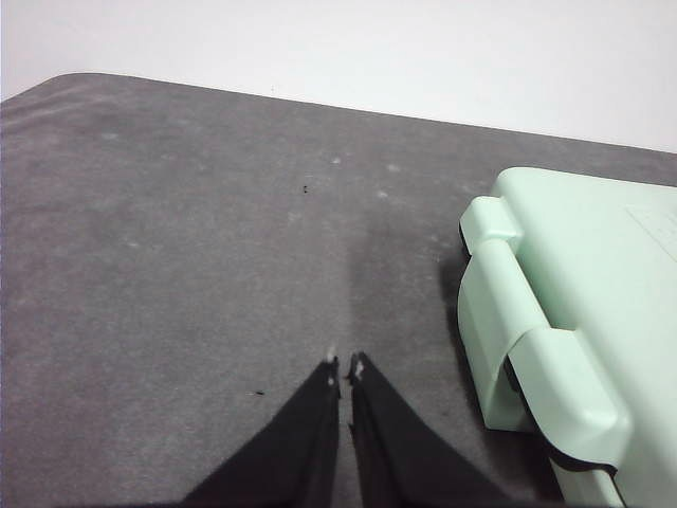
Operator: Which object has the greater depth, the point at column 196, row 58 or the point at column 628, row 329?
a: the point at column 628, row 329
b: the point at column 196, row 58
Robot: b
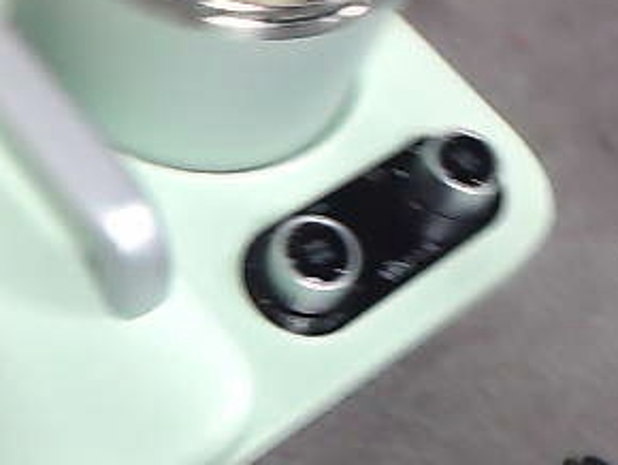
Operator: Which object has the greater depth, the point at column 90, row 18 or the point at column 271, row 161?
a: the point at column 90, row 18
b: the point at column 271, row 161
Robot: b
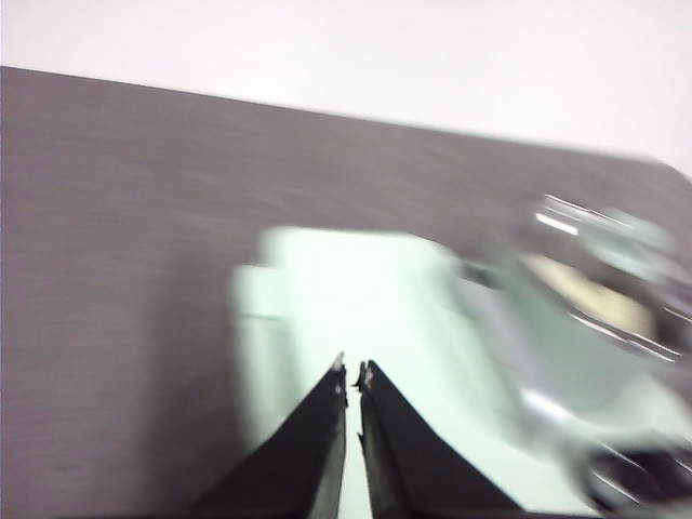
Operator: Which object has the greater depth, the point at column 385, row 233 or the point at column 82, row 194?
a: the point at column 82, row 194
b: the point at column 385, row 233
Robot: b
